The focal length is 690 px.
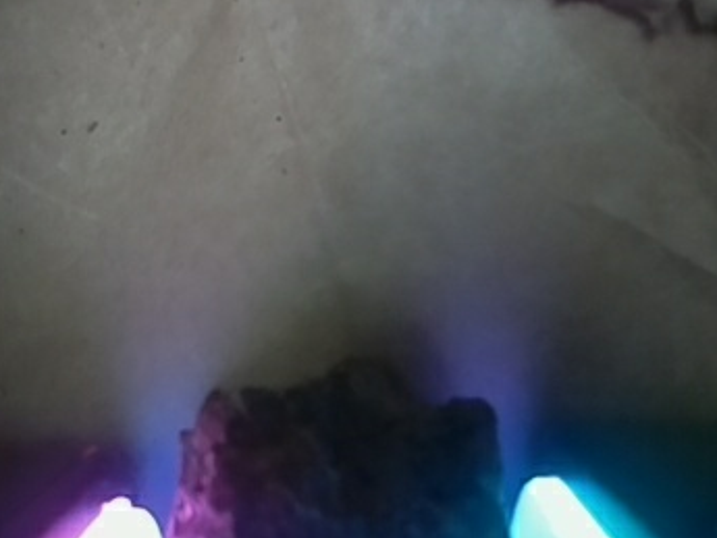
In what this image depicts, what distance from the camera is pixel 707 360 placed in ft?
0.272

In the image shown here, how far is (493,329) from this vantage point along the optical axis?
0.081 metres

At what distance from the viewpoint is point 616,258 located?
0.081m

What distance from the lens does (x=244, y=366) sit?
0.081 meters

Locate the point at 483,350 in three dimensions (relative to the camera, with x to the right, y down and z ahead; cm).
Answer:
(1.5, 0.9, 8.2)

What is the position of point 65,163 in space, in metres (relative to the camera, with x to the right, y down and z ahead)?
(-0.033, -0.012, 0.075)

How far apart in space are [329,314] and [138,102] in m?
0.032

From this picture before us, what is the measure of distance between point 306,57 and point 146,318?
1.39 inches

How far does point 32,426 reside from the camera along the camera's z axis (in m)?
0.081

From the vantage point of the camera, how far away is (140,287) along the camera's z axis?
0.259ft

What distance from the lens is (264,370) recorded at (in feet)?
0.266

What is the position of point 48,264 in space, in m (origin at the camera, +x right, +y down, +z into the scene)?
(-0.036, 0.000, 0.078)

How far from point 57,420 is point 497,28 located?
6.9cm

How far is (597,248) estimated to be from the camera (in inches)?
3.17

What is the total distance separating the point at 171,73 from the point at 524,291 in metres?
0.047

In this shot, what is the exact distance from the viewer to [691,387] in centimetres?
8.3
